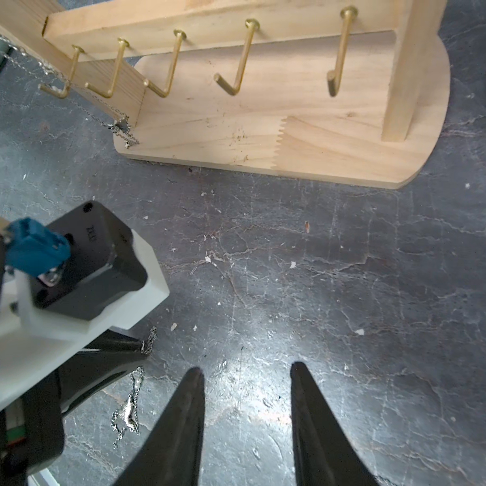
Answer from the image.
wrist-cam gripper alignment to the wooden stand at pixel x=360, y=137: right: 7 centimetres, then up: 6 centimetres
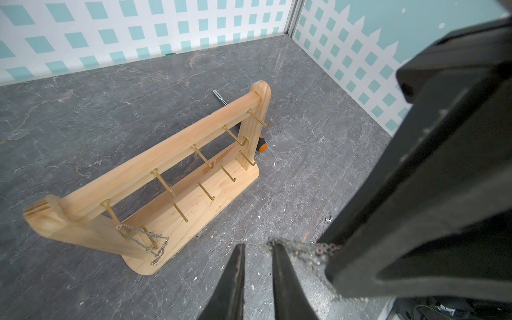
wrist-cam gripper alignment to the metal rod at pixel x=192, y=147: left: 7 centimetres, then up: 1 centimetre
